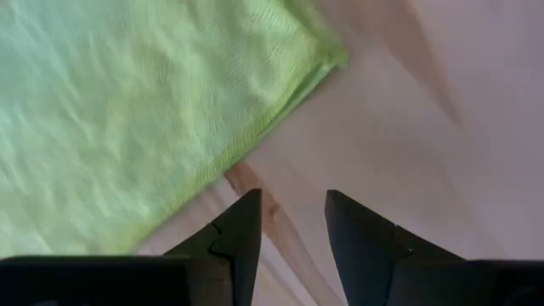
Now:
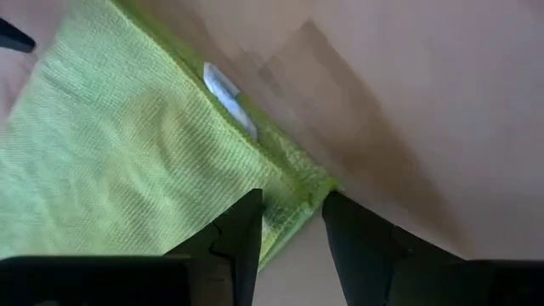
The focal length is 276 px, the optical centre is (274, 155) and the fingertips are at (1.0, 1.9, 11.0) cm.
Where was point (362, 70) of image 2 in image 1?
out of view
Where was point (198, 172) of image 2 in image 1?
[227, 31]
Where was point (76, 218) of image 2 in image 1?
[95, 76]
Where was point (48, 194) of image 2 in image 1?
[63, 49]
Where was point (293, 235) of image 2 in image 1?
[311, 92]
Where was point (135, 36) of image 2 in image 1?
out of view
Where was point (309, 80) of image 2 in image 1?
out of view
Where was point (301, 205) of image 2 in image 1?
[319, 61]
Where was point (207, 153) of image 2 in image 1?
[236, 13]
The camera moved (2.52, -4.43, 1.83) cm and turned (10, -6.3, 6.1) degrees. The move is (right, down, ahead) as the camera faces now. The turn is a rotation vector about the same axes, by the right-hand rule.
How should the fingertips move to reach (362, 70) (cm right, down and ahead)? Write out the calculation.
In image 1: out of view, so can't triangulate
Estimated depth ≈ 10.3 cm
Right of the camera = (x − centre x) × depth ÷ focal length = (362 − 274) × 10.3 ÷ 276 = 3.3 cm
Down from the camera = (y − centre y) × depth ÷ focal length = (70 − 155) × 10.3 ÷ 276 = -3.2 cm
From the fingertips = (right, down, depth) − fingertips = (3.3, -3.2, 10.3) − (1.0, 1.9, 11.0) = (2.3, -5.1, -0.7) cm
Is that point where the fingertips would close? no
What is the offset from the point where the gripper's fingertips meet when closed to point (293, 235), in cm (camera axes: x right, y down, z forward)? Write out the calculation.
In image 1: (311, 92)
Lens distortion: small
Without the rotation = (311, 92) rotated by (-10, 6.3, -6.1) degrees = (337, 135)
Parallax in y = 135 − 235 = -100 px
Pixels from centre = 135 − 155 = -20 px
Depth = (focal length × move down − pixels from centre × move ahead) ÷ parallax = (276 × (-4.43) − (-20) × 1.83) ÷ (-100) = (-1222.68 − (-36.6)) ÷ (-100) = -1186.08 ÷ (-100) = 11.9 cm
Right of the camera = (x − centre x) × depth ÷ focal length = (293 − 274) × 11.9 ÷ 276 = 0.8 cm
Down from the camera = (y − centre y) × depth ÷ focal length = (235 − 155) × 11.9 ÷ 276 = 3.4 cm
From the fingertips = (right, down, depth) − fingertips = (0.8, 3.4, 11.9) − (1.0, 1.9, 11.0) = (-0.2, 1.5, 0.9) cm
Is that point where the fingertips would close? maybe
